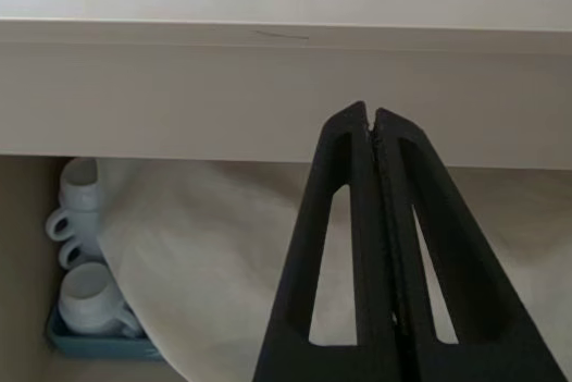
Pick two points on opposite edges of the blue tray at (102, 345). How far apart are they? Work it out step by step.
Real size: about 10.8 cm
Edges: (46, 326), (142, 360)
Size in the image = sqrt((142 - 46)^2 + (360 - 326)^2) = 102 px
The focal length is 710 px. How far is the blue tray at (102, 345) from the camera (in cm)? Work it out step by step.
Depth = focal length * real size / size in the image = 710 * 10.8 / 102 = 75.2 cm
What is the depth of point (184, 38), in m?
0.376
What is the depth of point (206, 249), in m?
0.690
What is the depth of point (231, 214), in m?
0.696
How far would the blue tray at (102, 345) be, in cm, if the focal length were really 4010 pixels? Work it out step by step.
Depth = focal length * real size / size in the image = 4010 * 10.8 / 102 = 424.6 cm
